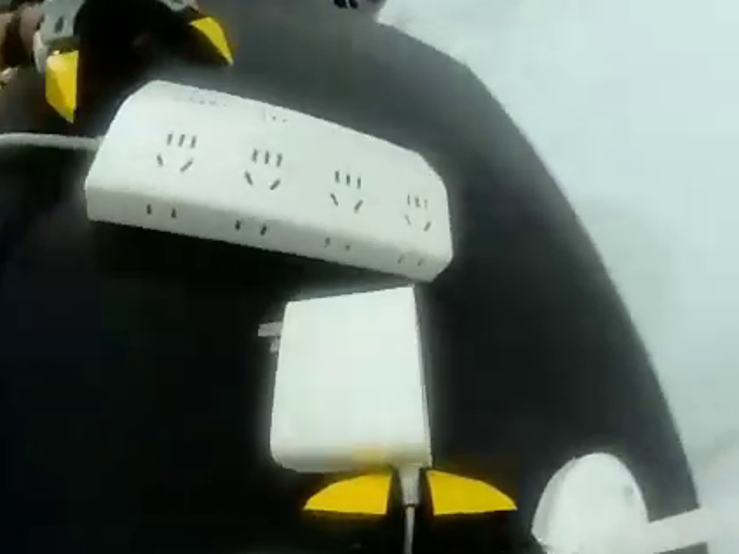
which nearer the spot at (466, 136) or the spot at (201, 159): The spot at (201, 159).
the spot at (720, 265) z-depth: 29.4 cm.
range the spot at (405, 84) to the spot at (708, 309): 47.4 cm.
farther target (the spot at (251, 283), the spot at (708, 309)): The spot at (708, 309).
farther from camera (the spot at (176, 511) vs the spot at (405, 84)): The spot at (405, 84).
